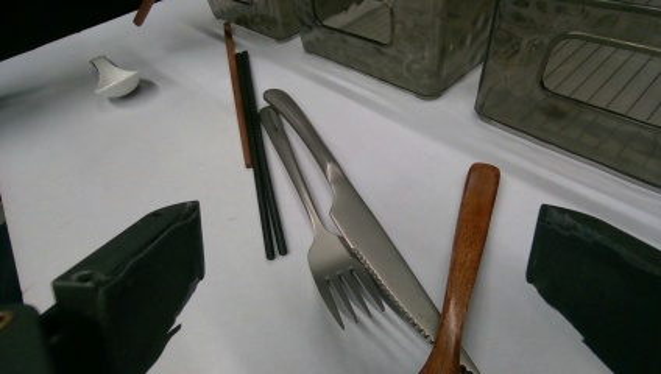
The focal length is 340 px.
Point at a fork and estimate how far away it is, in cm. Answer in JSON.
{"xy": [339, 270], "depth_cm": 16.0}
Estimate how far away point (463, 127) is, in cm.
21.3
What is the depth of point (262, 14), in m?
0.334
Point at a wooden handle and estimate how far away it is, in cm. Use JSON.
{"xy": [480, 189], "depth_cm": 17.3}
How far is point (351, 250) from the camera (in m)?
0.165
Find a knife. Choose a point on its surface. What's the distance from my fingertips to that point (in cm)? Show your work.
Where the fingertips would meet: at (356, 213), depth ≈ 11.2 cm
Knife: at (373, 248), depth ≈ 16.3 cm
Forward = object depth - fingertip depth = 16.3 - 11.2 = 5.1 cm
Right of the fingertips ≈ 1.2 cm
Down from the fingertips ≈ 2.1 cm
Total distance = sqrt(forward^2 + right^2 + down^2) = sqrt(5.1^2 + 1.2^2 + 2.1^2) = 5.6 cm
